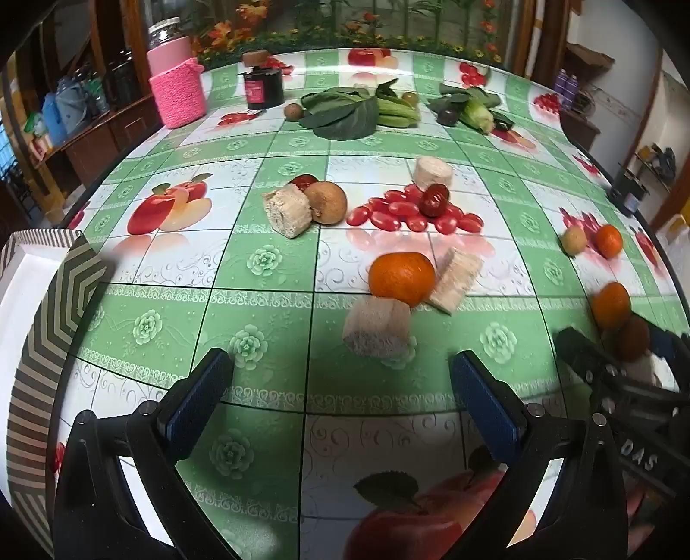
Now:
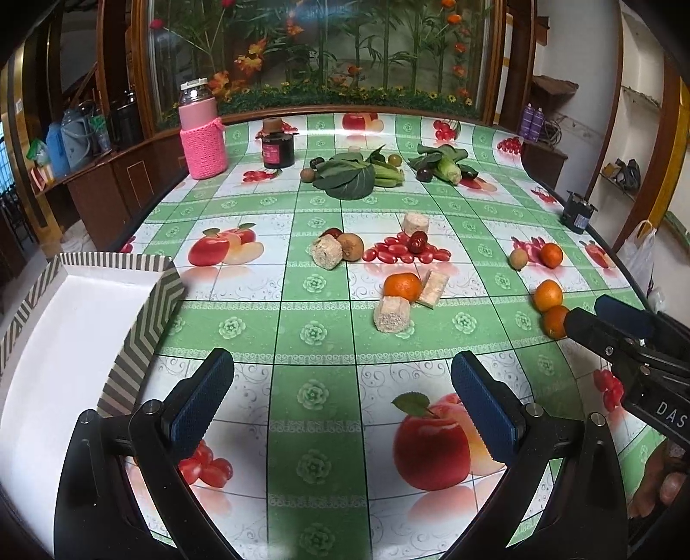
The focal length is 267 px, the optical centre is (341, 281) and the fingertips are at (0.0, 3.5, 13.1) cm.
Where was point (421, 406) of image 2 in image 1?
[402, 495]
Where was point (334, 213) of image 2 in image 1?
[318, 156]
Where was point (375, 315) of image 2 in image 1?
[349, 326]
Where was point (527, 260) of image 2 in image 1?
[584, 244]
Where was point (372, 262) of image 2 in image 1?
[360, 227]
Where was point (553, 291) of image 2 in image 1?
[622, 298]
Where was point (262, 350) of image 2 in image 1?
[175, 369]
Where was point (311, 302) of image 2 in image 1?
[253, 291]
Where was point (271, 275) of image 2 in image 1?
[209, 246]
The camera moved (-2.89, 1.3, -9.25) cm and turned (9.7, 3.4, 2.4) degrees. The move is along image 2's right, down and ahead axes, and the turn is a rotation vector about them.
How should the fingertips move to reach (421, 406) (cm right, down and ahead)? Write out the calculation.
In image 1: (402, 495)
Lens distortion: too large to triangulate
Estimated depth ≈ 15.7 cm
Right of the camera ≈ 5.2 cm
Down from the camera ≈ 8.2 cm
From the fingertips = (right, down, depth) - fingertips = (5.2, 8.2, 15.7) - (0.0, 3.5, 13.1) = (5.2, 4.7, 2.6) cm
Would the fingertips close on that exact spot? no
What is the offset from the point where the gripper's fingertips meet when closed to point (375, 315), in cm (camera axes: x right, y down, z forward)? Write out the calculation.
In image 1: (349, 326)
Lens distortion: small
Corrected for the turn = (349, 326) rotated by (-9.7, -3.4, -2.4) degrees = (336, 374)
Shift in y = 374 - 315 = 59 px
Pixels from centre = 374 - 281 = 93 px
Depth = (focal length × move down - pixels from centre × move ahead) / shift = (267 × 1.3 - 93 × (-9.25)) / 59 = (347.1 - (-860.25)) / 59 = 1207.35 / 59 = 20.5 cm
Right of the camera = (x - centre x) × depth / focal length = (375 - 341) × 20.5 / 267 = 2.6 cm
Down from the camera = (y - centre y) × depth / focal length = (315 - 281) × 20.5 / 267 = 2.6 cm
From the fingertips = (right, down, depth) - fingertips = (2.6, 2.6, 20.5) - (0.0, 3.5, 13.1) = (2.6, -0.9, 7.4) cm
Would the fingertips close on that exact spot? no
